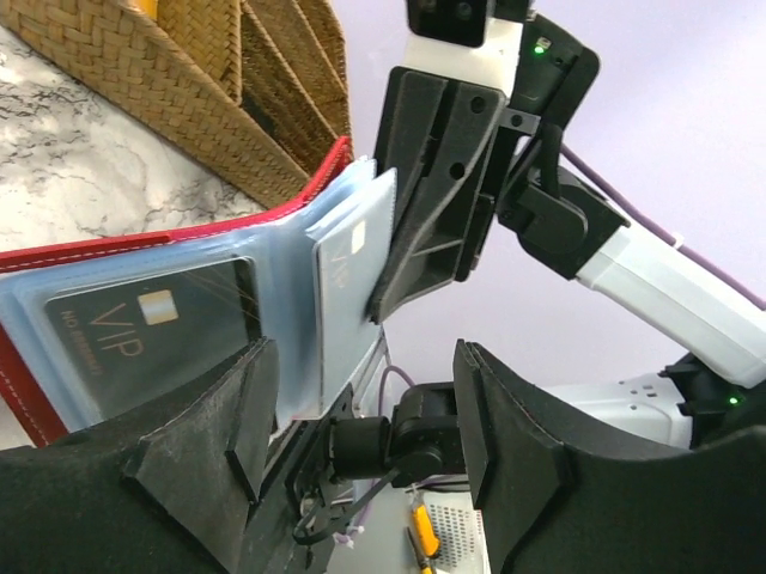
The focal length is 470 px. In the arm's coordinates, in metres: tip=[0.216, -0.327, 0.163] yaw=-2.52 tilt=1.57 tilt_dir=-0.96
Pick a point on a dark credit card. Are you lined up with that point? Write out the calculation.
Dark credit card: at (141, 337)
Where the gripper would land if it went straight down: left of the picture
Gap right in the picture: about -0.029 m, after correcting for the viewing angle (in raw pixels, the point is right of the landing spot)
Gap up in the picture: about -0.003 m
Picture right, in the arm's axes = (cos(yaw), sin(yaw)) = (cos(-2.52), sin(-2.52)) = (-0.813, -0.582)
Picture up, in the arm's axes = (-sin(yaw), cos(yaw)) = (0.582, -0.813)
Move = gap right * picture right + gap up * picture up = -0.029 * (-0.813, -0.582) + (-0.003) * (0.582, -0.813) = (0.022, 0.019) m
Goal = tip + move = (0.216, -0.327) + (0.022, 0.019) = (0.238, -0.308) m
Distance to move = sqrt(0.022^2 + 0.019^2) = 0.029 m
Lined up (within 0.02 m)? 0.029 >= 0.02, so no
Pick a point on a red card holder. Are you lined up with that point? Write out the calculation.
Red card holder: at (22, 388)
Where the gripper would land if it went straight down: left of the picture
Gap right in the picture: about -0.033 m, after correcting for the viewing angle (in raw pixels, the point is right of the landing spot)
Gap up in the picture: about -0.017 m
Picture right, in the arm's axes = (cos(yaw), sin(yaw)) = (cos(-2.52), sin(-2.52)) = (-0.813, -0.582)
Picture up, in the arm's axes = (-sin(yaw), cos(yaw)) = (0.582, -0.813)
Move = gap right * picture right + gap up * picture up = -0.033 * (-0.813, -0.582) + (-0.017) * (0.582, -0.813) = (0.017, 0.033) m
Goal = tip + move = (0.216, -0.327) + (0.017, 0.033) = (0.233, -0.294) m
Distance to move = sqrt(0.017^2 + 0.033^2) = 0.037 m
Lined up (within 0.02 m)? 0.037 >= 0.02, so no
